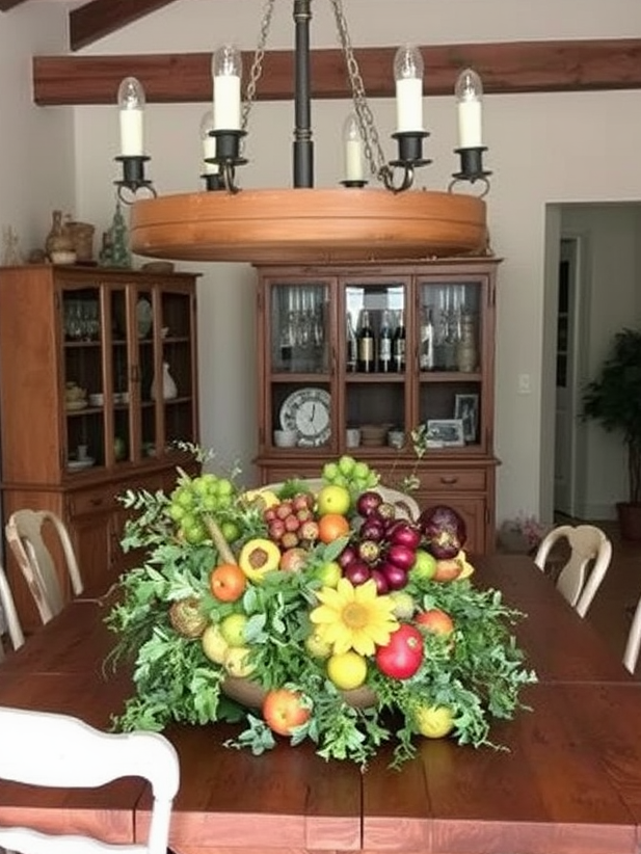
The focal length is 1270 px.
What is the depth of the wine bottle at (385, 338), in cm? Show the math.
Endpoints: (385, 311), (384, 373)
Real size: about 31.7 cm
Size in the image = sqrt((385 - 384)^2 + (373 - 311)^2) = 62 px
Distance from the camera = focal length * real size / size in the image = 1270 * 31.7 / 62 = 649.3 cm
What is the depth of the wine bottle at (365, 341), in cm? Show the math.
Endpoints: (366, 310), (365, 373)
Real size: about 32.5 cm
Size in the image = sqrt((366 - 365)^2 + (373 - 310)^2) = 63 px
Distance from the camera = focal length * real size / size in the image = 1270 * 32.5 / 63 = 655.2 cm
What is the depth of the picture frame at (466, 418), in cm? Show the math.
Endpoints: (466, 392), (466, 445)
Real size: about 27.4 cm
Size in the image = 445 - 392 = 53 px
Distance from the camera = focal length * real size / size in the image = 1270 * 27.4 / 53 = 656.6 cm
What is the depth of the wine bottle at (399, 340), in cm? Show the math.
Endpoints: (400, 314), (399, 373)
Real size: about 30.3 cm
Size in the image = sqrt((400 - 399)^2 + (373 - 314)^2) = 59 px
Distance from the camera = focal length * real size / size in the image = 1270 * 30.3 / 59 = 652.2 cm
